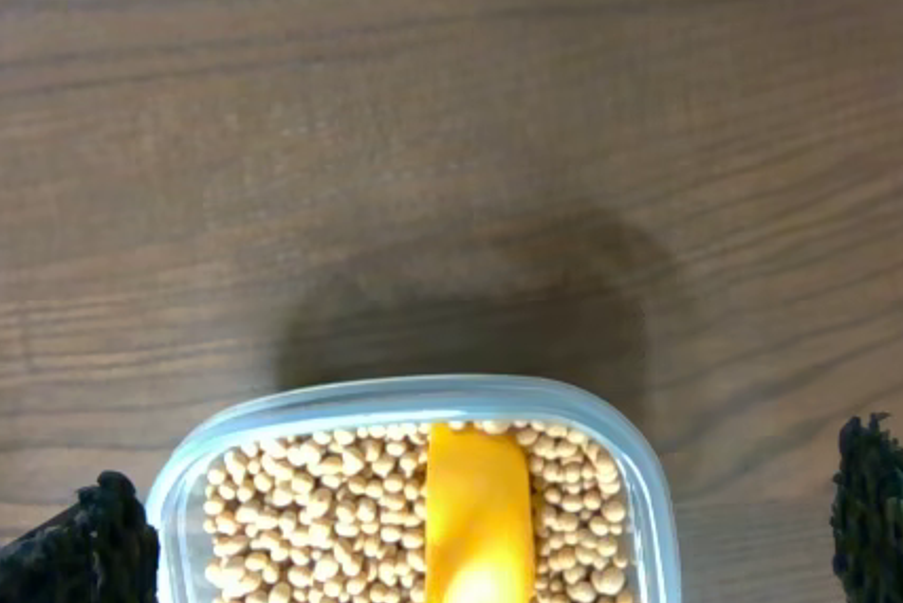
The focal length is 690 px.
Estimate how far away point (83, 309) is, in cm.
28.4
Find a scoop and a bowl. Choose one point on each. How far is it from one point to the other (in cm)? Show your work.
Scoop: pixel (481, 532), depth ≈ 20.6 cm
Bowl: pixel (424, 398), depth ≈ 20.8 cm
Difference across the image ≈ 4.3 cm
Depth difference = 20.8 - 20.6 = 0.2 cm
Total distance = √(difference across the image² + depth difference²) = √(4.3² + 0.2²) = 4.3 cm
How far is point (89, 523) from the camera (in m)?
0.08
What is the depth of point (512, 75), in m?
0.27
